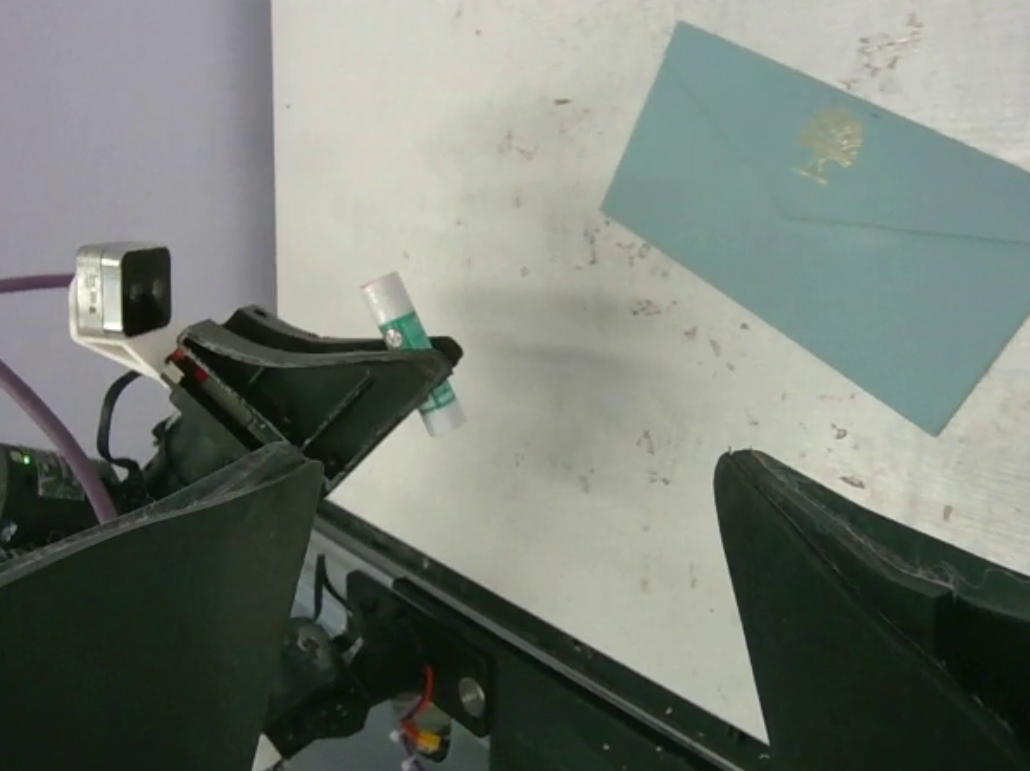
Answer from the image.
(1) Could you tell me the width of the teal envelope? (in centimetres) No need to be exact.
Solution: 11
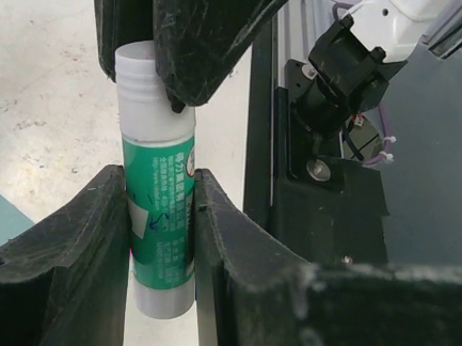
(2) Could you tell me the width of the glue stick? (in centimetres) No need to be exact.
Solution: 2
